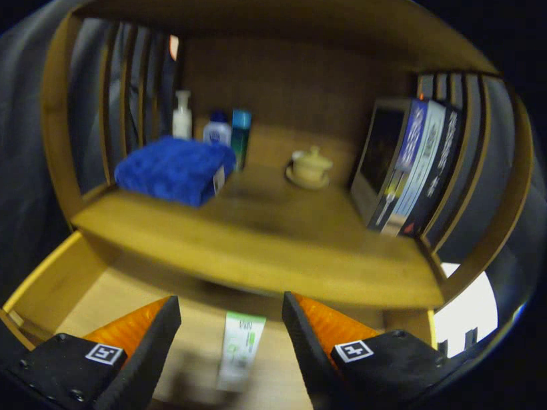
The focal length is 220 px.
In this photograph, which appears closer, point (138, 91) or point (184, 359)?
point (184, 359)

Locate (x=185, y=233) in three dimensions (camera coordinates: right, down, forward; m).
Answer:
(-0.111, 0.042, 0.258)

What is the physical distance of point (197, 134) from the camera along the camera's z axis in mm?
502

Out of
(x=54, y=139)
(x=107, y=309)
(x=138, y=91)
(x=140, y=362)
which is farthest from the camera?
(x=138, y=91)

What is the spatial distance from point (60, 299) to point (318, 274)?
36.6 centimetres

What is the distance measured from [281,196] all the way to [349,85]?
33.8 cm

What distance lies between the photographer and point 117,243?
213mm

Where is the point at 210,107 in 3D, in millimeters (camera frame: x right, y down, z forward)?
(-141, -274, 467)

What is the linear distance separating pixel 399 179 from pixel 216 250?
0.933ft

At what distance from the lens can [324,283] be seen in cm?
22.4

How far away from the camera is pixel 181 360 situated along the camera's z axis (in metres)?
0.198

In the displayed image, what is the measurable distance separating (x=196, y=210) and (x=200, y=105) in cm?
33.5

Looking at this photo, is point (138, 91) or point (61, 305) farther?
point (138, 91)

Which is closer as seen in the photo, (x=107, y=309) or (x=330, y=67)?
(x=107, y=309)

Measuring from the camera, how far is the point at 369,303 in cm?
20.4

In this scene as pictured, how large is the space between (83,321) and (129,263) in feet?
0.506

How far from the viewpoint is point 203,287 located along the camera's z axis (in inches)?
12.30

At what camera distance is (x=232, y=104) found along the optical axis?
0.460 metres

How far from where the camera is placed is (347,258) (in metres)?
0.270

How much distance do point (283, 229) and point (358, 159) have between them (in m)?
0.318

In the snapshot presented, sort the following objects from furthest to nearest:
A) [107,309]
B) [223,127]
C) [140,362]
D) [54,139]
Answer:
[223,127] > [107,309] > [54,139] > [140,362]

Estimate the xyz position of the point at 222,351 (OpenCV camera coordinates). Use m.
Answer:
(-0.057, 0.225, 0.223)

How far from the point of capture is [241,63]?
402 millimetres
